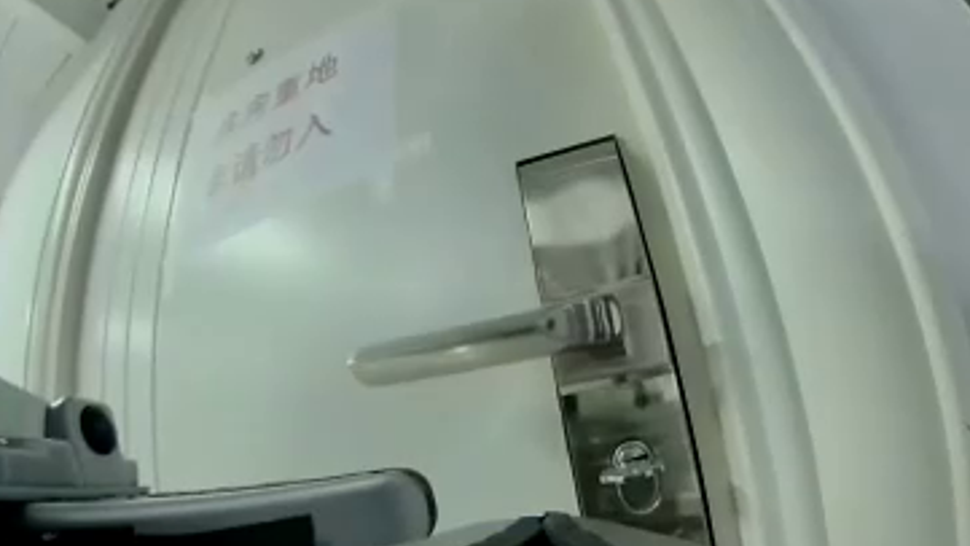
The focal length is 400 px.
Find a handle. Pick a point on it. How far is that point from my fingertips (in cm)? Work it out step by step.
Where the fingertips would meet: at (506, 512), depth ≈ 10.7 cm
Handle: at (587, 324), depth ≈ 16.9 cm
Forward = object depth - fingertip depth = 16.9 - 10.7 = 6.2 cm
Right of the fingertips ≈ 3.0 cm
Down from the fingertips ≈ -5.2 cm
Total distance = √(forward² + right² + down²) = √(6.2² + 3.0² + (-5.2)²) = 8.6 cm
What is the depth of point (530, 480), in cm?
22.5
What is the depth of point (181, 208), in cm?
36.9
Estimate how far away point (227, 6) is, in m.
0.480
